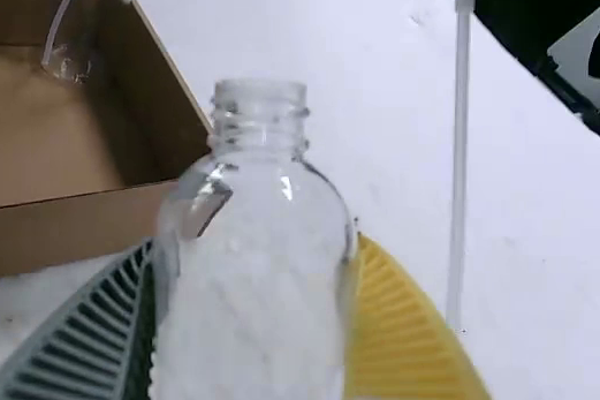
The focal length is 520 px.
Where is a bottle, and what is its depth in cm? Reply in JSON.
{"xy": [255, 232], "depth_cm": 9.8}
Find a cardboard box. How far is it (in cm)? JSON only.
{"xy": [63, 167], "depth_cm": 30.2}
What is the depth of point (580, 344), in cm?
32.2
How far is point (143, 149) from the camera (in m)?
0.327
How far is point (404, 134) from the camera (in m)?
0.451
